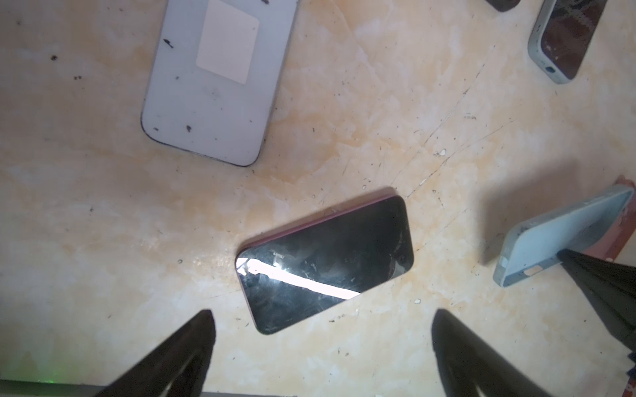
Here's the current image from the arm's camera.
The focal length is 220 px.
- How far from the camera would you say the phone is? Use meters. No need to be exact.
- The depth is 0.18m.
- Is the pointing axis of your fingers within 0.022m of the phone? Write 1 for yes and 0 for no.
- 0
